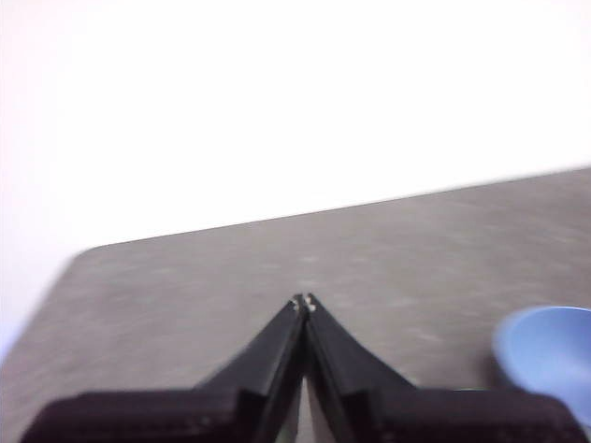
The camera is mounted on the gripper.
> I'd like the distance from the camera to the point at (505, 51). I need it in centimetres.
81.6 cm
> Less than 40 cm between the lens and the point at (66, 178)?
no
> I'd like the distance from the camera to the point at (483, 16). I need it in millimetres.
779 mm
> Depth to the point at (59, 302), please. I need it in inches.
26.9 in
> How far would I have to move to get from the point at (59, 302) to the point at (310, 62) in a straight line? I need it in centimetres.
58.1 cm
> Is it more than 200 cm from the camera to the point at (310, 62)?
no
